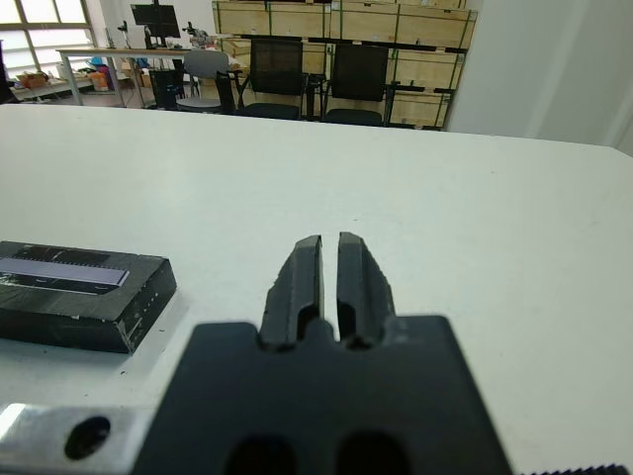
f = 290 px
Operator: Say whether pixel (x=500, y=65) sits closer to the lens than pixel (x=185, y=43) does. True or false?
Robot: true
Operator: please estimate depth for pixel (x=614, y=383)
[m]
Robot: 0.159
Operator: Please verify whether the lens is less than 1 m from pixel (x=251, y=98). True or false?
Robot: false
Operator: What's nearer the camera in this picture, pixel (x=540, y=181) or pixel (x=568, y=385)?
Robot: pixel (x=568, y=385)
